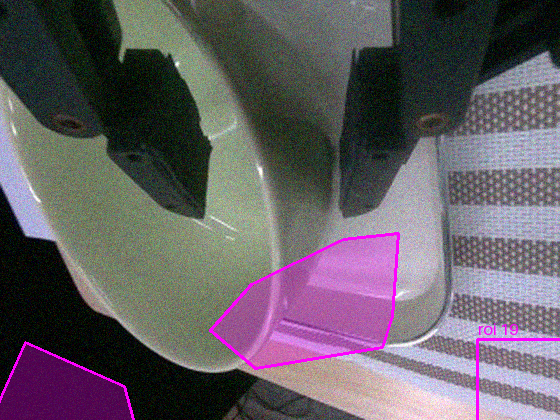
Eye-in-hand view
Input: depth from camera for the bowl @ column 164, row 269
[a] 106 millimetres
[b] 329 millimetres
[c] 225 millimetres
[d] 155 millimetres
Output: [d]
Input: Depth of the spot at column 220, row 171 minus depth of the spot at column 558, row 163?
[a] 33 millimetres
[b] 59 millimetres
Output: [b]
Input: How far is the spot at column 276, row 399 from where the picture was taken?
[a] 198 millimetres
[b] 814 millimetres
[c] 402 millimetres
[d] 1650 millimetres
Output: [d]
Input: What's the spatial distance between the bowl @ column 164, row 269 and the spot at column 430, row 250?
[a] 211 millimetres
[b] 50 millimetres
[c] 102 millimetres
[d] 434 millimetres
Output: [c]
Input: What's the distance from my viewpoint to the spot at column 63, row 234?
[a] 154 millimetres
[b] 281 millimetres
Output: [a]
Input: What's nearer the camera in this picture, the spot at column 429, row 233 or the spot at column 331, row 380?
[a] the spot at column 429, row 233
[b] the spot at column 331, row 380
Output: [a]
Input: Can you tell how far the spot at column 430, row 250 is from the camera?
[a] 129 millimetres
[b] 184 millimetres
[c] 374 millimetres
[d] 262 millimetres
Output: [a]
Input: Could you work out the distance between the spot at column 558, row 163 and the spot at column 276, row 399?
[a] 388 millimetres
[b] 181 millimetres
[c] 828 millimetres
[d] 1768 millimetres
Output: [d]
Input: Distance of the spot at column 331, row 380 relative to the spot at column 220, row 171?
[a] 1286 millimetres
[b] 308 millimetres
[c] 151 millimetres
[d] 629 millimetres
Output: [c]
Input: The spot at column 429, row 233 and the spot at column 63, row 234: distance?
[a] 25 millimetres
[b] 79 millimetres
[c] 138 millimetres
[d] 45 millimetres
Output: [c]
